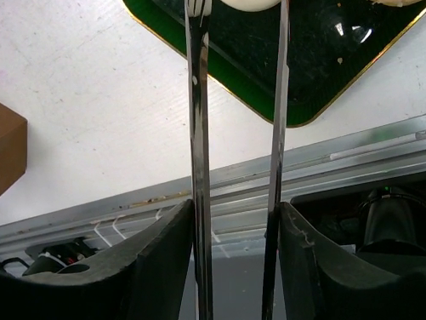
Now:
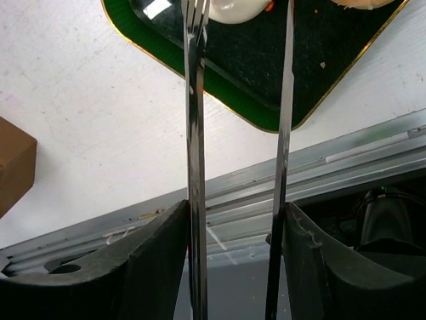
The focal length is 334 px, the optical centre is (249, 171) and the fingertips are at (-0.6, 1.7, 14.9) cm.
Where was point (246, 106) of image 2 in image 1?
[256, 98]
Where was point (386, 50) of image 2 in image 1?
[406, 50]
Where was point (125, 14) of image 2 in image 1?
out of view
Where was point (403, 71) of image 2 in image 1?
[420, 73]
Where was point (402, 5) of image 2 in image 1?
out of view
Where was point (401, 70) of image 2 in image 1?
[419, 71]
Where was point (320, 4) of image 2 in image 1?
out of view
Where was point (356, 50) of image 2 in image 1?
[378, 48]
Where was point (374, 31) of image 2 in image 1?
[399, 29]
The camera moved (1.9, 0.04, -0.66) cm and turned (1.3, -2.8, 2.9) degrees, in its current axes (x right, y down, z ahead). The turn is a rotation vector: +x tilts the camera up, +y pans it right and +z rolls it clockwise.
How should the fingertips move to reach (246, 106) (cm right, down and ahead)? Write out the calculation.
Match in image 1: (256, 98)
Lens distortion: small
Without the rotation = (256, 98) rotated by (-1.3, 2.8, -2.9) degrees = (269, 105)
Shift in x = 269 - 246 = 23 px
Pixels from centre = 269 - 249 = 20 px
Depth = (focal length * move right - pixels from centre * move ahead) / shift = (334 * 1.9 - 20 * (-0.66)) / 23 = (634.6 - (-13.2)) / 23 = 647.8 / 23 = 28.2 cm
Right of the camera = (x - centre x) * depth / focal length = (246 - 249) * 28.2 / 334 = -0.3 cm
Down from the camera = (y - centre y) * depth / focal length = (106 - 171) * 28.2 / 334 = -5.5 cm
From the fingertips = (right, down, depth) - fingertips = (-0.3, -5.5, 28.2) - (-0.6, 1.7, 14.9) = (0.3, -7.2, 13.3) cm
Between the fingers? no
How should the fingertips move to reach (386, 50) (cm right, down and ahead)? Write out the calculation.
Match in image 1: (406, 50)
Lens distortion: small
Without the rotation = (406, 50) rotated by (-1.3, 2.8, -2.9) degrees = (419, 47)
Shift in x = 419 - 386 = 33 px
Pixels from centre = 419 - 249 = 170 px
Depth = (focal length * move right - pixels from centre * move ahead) / shift = (334 * 1.9 - 170 * (-0.66)) / 33 = (634.6 - (-112.2)) / 33 = 746.8 / 33 = 22.6 cm
Right of the camera: about 9.4 cm
Down from the camera: about -8.3 cm
From the fingertips = (right, down, depth) - fingertips = (9.4, -8.3, 22.6) - (-0.6, 1.7, 14.9) = (10.0, -10.0, 7.7) cm
Between the fingers? no
